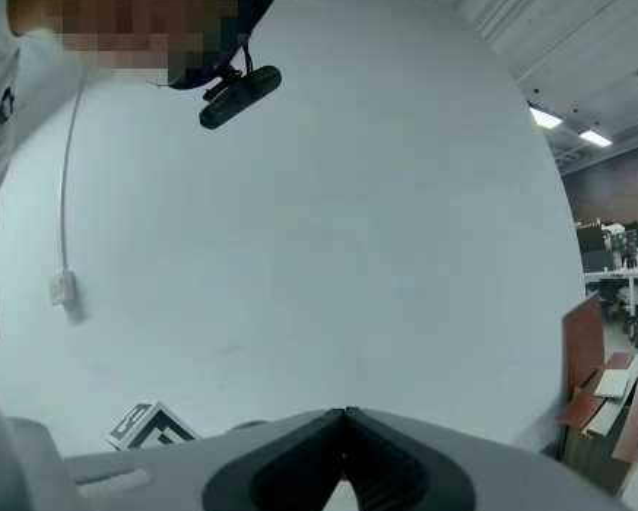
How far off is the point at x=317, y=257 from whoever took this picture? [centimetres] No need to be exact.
54 centimetres
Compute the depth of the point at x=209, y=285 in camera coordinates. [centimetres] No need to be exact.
52 centimetres
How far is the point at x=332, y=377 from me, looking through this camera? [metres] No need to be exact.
0.49 metres
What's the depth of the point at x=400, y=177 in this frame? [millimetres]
595 millimetres
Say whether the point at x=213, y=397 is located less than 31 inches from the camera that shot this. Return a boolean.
true
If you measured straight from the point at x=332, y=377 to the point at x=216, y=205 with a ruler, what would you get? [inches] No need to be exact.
21 inches
